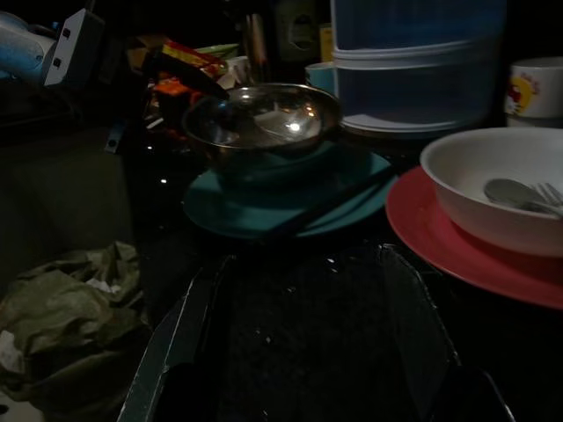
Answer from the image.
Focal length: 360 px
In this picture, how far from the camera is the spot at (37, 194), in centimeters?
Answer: Around 94.8 centimeters.
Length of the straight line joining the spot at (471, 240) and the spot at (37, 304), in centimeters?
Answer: Just about 98.0 centimeters.
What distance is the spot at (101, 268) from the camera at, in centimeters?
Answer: The depth is 97.6 centimeters.
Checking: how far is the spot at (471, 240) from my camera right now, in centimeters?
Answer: It's roughly 25.6 centimeters from the lens.
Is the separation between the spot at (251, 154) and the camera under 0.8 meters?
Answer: yes
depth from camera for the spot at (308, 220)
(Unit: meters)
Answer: Its depth is about 0.307 meters.
